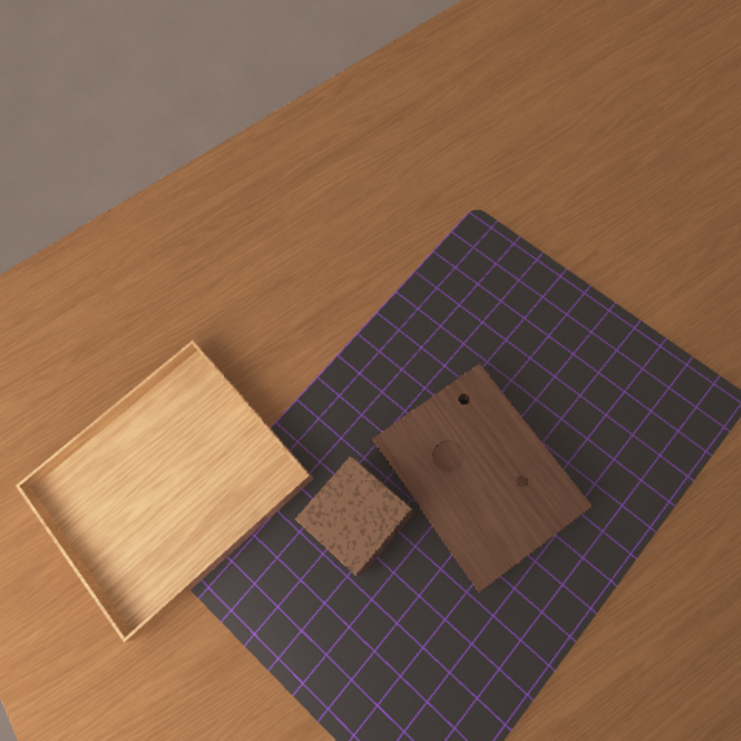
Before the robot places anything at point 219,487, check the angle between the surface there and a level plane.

0 degrees

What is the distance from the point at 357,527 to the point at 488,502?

4 inches

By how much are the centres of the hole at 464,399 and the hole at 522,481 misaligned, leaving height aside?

3 inches

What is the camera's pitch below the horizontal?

71 degrees

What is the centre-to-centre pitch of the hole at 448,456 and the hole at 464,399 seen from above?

2 inches

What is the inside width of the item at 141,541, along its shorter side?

7 inches

